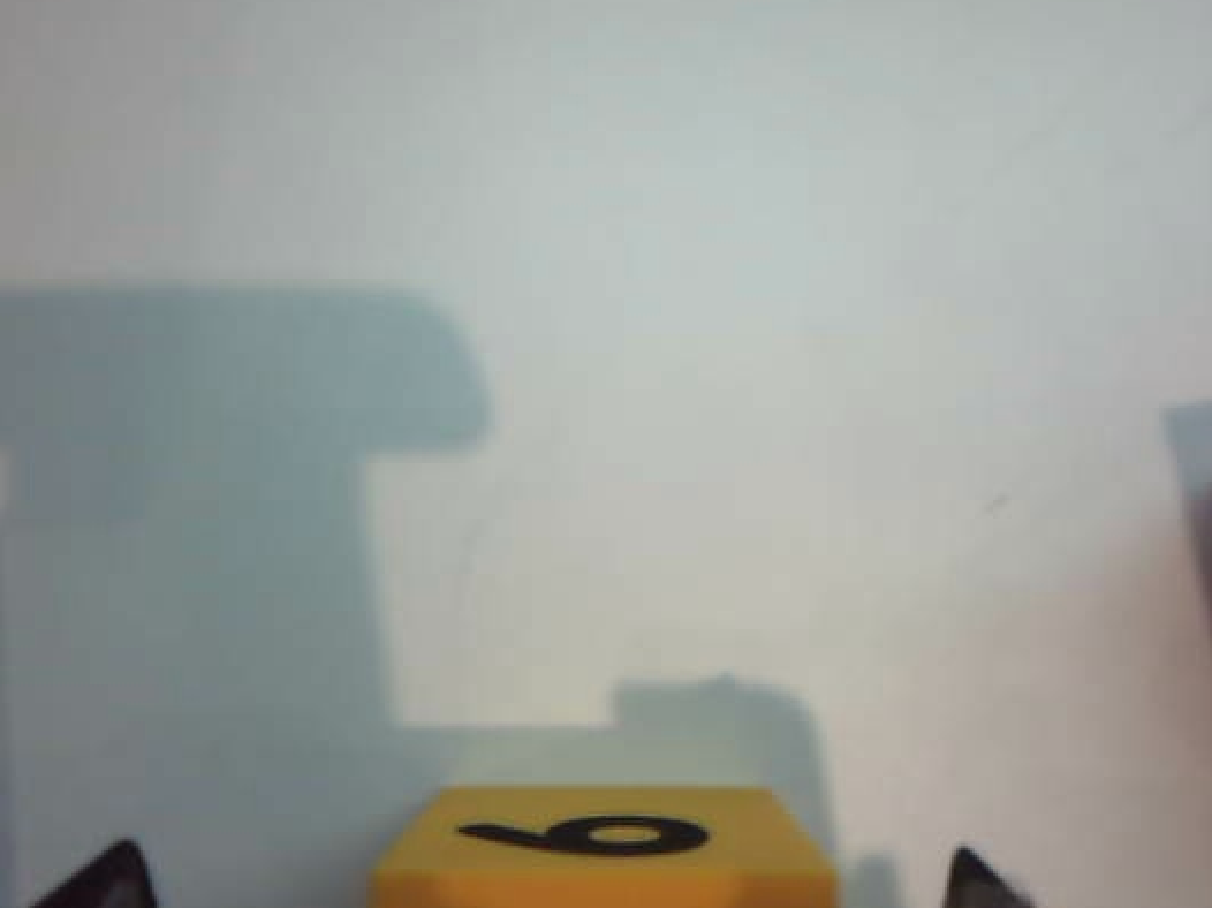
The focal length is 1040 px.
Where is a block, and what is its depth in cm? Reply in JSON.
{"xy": [699, 888], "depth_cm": 11.2}
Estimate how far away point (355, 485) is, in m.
0.17
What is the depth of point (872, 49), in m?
0.18
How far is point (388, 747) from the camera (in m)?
0.16
